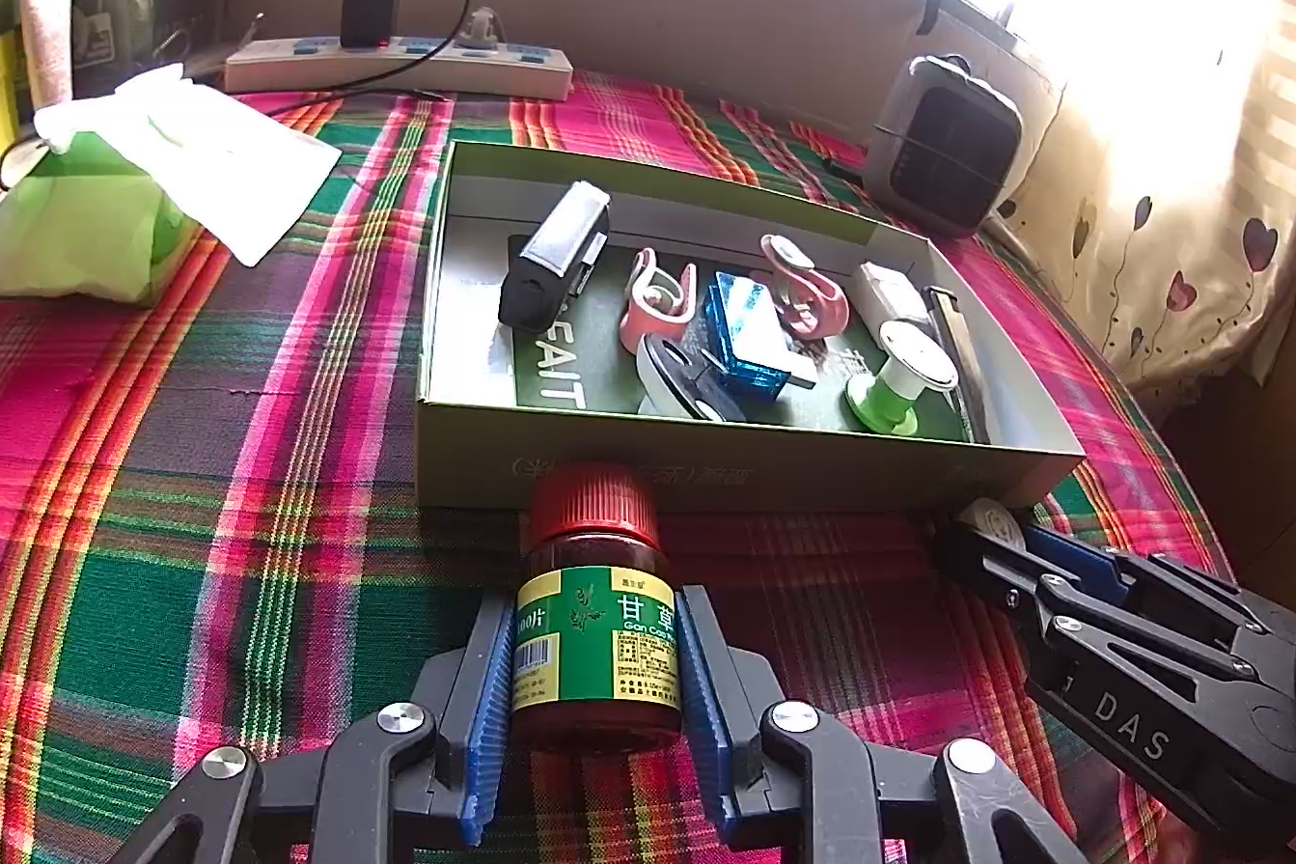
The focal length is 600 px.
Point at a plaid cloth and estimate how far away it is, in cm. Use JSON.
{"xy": [117, 543], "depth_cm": 11.3}
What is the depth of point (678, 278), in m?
0.233
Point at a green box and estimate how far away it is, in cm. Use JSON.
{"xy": [482, 446], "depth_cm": 12.7}
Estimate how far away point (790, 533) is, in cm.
16.4
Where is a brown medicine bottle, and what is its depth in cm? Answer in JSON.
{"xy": [593, 669], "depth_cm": 9.5}
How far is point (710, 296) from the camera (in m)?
0.215
